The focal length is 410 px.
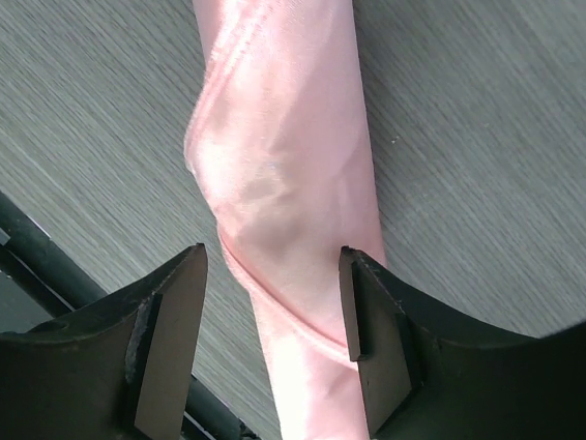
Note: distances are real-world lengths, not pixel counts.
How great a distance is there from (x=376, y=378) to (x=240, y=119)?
9.2cm

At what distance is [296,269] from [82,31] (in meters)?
0.14

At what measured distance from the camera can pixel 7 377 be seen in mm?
47

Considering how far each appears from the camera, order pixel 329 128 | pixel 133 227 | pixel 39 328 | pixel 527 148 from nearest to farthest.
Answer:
pixel 39 328
pixel 329 128
pixel 527 148
pixel 133 227

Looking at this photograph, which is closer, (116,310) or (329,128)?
(116,310)

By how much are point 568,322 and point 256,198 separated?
160mm

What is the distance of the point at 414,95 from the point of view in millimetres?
166

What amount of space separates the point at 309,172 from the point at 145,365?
86mm

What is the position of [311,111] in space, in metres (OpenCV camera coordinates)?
(0.006, -0.037, 0.138)

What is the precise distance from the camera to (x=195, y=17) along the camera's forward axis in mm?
166

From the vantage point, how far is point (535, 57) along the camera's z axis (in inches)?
6.12

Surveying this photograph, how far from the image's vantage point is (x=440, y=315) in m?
0.09

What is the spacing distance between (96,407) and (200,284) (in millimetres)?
74

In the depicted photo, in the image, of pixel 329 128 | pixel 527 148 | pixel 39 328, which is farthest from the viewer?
pixel 527 148

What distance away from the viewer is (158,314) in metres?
0.09

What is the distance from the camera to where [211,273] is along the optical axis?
21.2cm

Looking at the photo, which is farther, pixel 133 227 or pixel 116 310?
pixel 133 227

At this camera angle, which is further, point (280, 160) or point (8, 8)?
point (8, 8)

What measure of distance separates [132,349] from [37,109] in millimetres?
166

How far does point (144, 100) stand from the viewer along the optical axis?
0.18m

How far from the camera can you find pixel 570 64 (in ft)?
0.51

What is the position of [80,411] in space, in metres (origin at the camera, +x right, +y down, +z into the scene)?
(-0.033, 0.030, 0.062)

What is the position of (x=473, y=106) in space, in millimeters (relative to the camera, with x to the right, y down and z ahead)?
(73, -46, 165)
